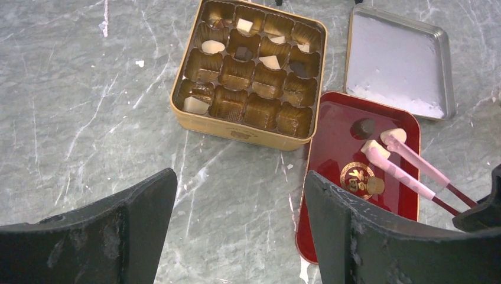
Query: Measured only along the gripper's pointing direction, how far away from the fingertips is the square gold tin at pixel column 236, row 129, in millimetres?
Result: ~133 millimetres
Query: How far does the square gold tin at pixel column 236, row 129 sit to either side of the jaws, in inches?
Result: left: 0.5 inches
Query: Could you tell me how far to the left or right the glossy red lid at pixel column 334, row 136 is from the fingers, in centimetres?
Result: right: 13.0 centimetres
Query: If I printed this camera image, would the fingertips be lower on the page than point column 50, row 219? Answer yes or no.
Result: no
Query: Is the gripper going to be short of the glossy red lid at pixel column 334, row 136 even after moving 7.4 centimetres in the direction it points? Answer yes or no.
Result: yes
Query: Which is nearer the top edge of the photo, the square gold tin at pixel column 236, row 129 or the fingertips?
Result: the square gold tin at pixel column 236, row 129
